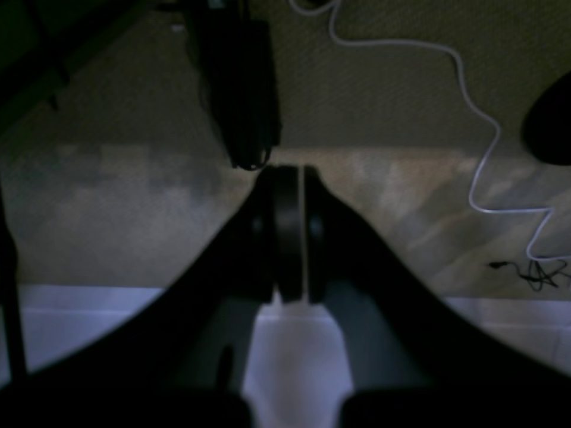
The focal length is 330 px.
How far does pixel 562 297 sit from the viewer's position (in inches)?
31.33

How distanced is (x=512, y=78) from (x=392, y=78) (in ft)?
0.518

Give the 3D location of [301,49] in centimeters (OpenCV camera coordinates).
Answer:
(2.0, -20.1, 39.8)

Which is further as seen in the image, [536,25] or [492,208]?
[492,208]

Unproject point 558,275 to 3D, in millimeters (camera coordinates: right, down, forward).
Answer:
(636, 143, 725)

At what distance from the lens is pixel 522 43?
0.381m

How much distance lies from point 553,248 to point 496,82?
44.6 cm

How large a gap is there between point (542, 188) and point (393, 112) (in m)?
0.321

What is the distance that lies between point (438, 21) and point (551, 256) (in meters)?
0.594

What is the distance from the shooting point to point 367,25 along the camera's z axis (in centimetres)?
37.6

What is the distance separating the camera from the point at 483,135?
0.478 meters

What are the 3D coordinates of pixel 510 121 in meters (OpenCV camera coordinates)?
(0.328, -0.135, 0.458)

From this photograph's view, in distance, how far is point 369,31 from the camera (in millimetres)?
380

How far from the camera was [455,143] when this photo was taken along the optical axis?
48.8 centimetres

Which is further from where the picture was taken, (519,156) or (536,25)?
(519,156)

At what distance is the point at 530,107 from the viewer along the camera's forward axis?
44.2 cm

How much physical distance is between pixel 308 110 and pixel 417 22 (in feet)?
0.551

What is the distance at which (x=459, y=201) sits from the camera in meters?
0.573

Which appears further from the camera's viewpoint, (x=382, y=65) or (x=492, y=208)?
(x=492, y=208)

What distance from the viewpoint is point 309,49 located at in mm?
397

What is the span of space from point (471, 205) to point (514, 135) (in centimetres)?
14.7
